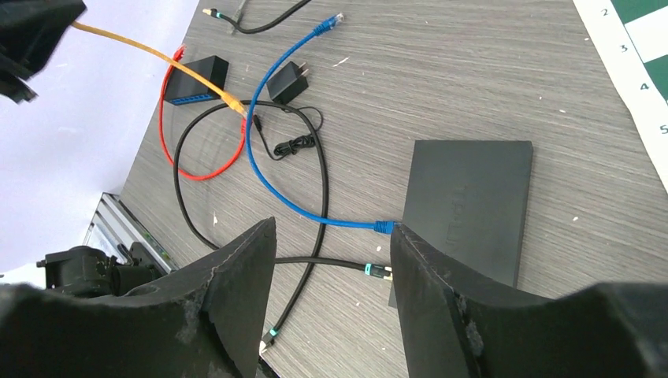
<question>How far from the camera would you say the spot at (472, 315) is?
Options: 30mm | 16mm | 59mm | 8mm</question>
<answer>59mm</answer>
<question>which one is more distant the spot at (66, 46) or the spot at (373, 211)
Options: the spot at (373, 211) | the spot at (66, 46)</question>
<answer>the spot at (66, 46)</answer>
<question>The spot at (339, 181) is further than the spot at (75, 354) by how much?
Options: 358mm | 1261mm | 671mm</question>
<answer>358mm</answer>
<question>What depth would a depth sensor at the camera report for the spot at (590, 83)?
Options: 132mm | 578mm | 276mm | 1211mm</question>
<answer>276mm</answer>
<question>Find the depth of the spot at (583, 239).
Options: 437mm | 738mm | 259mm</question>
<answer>259mm</answer>
